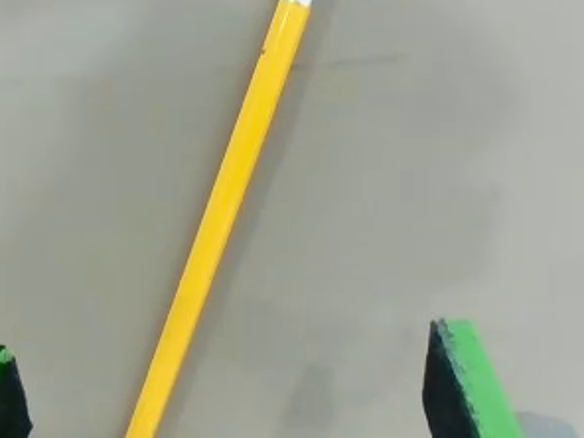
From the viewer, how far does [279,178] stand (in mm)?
176

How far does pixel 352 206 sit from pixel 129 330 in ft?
0.218

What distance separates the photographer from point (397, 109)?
0.577 ft

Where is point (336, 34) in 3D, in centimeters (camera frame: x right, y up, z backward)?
(1.1, 4.3, -16.5)

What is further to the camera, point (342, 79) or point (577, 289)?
point (577, 289)

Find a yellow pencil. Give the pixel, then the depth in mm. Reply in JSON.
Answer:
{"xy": [200, 281], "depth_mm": 175}

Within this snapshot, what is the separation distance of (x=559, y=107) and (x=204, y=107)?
0.097 metres

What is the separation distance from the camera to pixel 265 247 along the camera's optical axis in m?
0.182

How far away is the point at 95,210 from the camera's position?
0.168 meters

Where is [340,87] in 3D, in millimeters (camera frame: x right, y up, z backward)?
(12, 31, -170)

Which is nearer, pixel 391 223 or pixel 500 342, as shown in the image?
pixel 391 223

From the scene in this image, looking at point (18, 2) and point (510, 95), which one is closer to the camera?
point (18, 2)

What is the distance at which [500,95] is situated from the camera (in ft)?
0.594

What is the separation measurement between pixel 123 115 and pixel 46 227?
34 mm

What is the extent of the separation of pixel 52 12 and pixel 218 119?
4.6 centimetres

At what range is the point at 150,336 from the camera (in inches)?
7.28

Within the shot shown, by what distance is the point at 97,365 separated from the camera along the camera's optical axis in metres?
0.185

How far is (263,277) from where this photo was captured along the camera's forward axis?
185mm
